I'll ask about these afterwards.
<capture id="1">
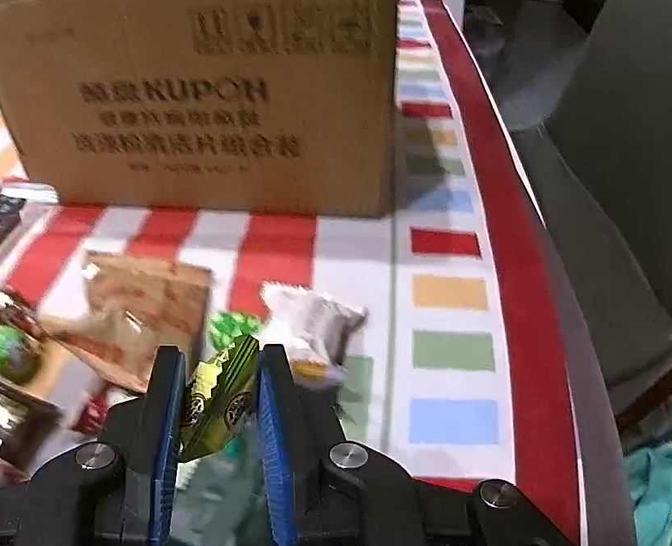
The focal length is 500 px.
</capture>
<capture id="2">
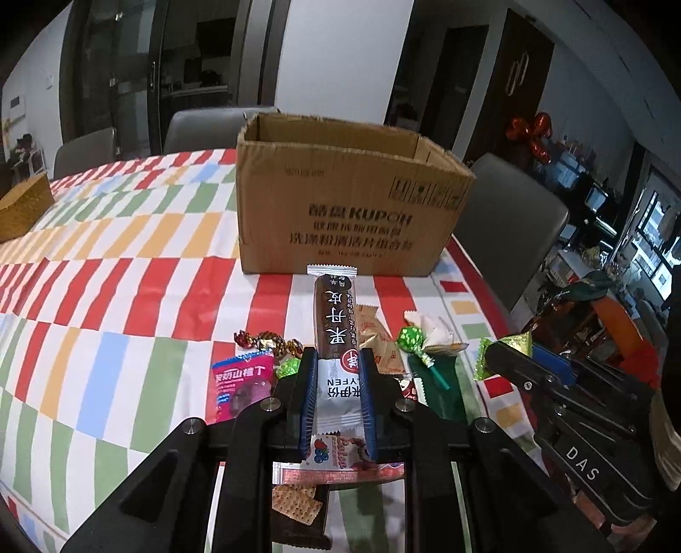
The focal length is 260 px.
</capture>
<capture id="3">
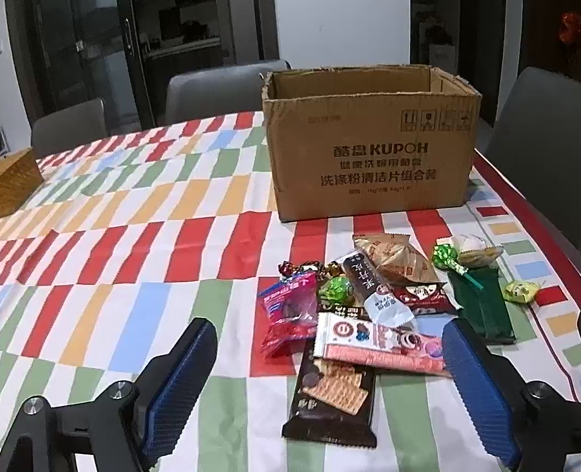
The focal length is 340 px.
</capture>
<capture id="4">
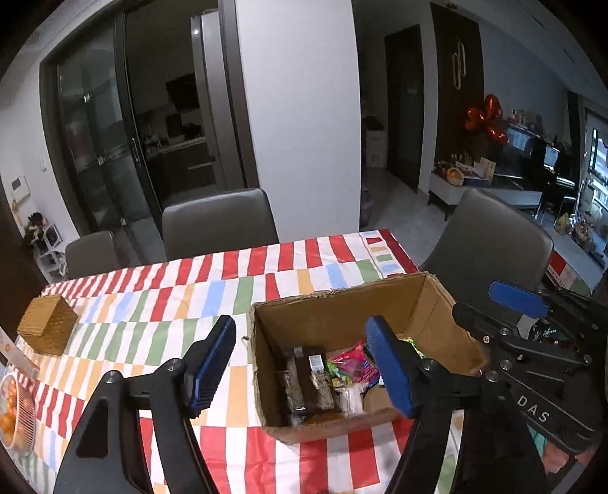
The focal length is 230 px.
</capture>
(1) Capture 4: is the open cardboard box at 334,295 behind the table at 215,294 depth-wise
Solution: Nope.
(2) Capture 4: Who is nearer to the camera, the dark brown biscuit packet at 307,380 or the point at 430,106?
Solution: dark brown biscuit packet at 307,380
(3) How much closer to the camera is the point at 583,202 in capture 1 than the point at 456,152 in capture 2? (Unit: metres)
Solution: 1.515
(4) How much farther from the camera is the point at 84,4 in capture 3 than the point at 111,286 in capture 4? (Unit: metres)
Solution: 0.702
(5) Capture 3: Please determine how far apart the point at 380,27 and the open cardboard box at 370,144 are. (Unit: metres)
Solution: 1.275
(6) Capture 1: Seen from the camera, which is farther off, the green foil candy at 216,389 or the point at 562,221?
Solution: point at 562,221
